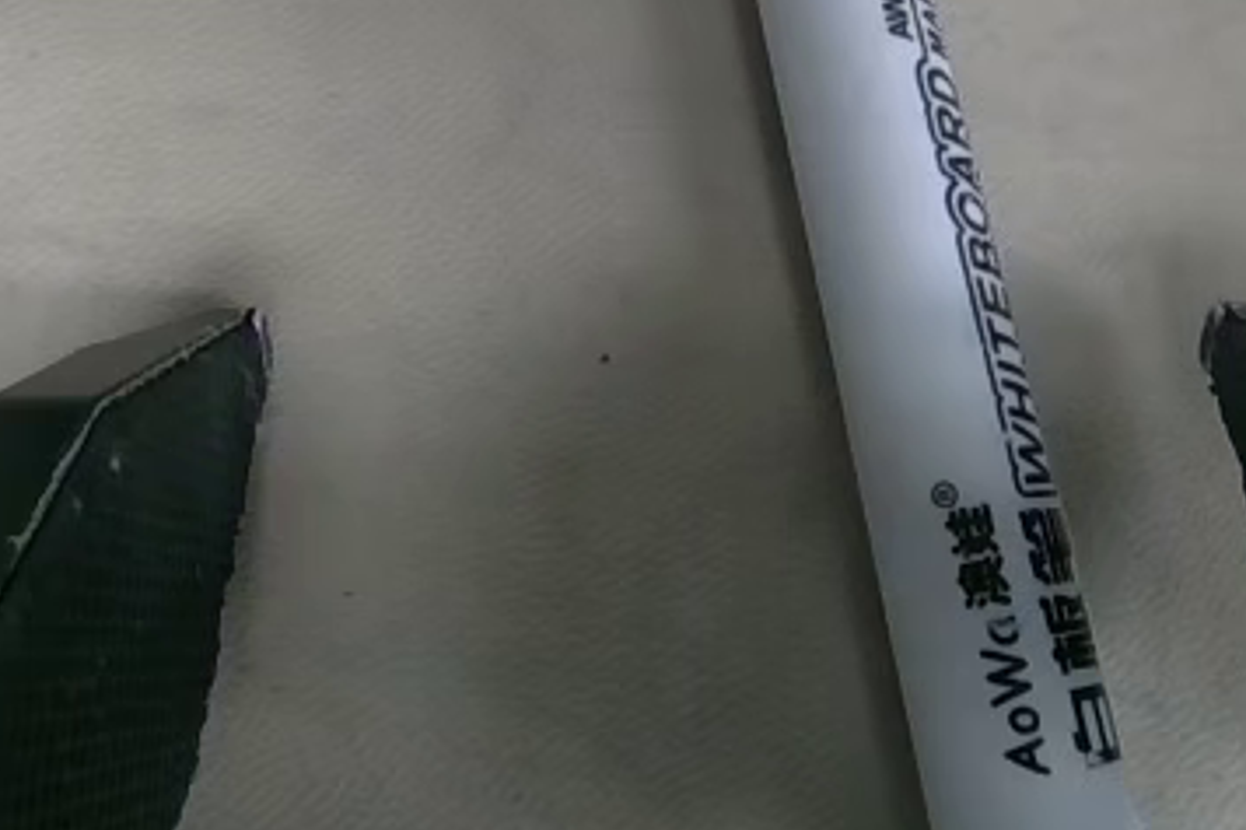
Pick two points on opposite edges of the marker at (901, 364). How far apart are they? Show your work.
Physical size ≈ 1.3 cm
Edge pixels: (838, 379), (1016, 339)
Size in pixels = sqrt((1016 - 838)^2 + (379 - 339)^2) = 182 px
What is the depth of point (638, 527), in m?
0.102
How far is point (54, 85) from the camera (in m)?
0.111
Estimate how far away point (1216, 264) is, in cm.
11.6
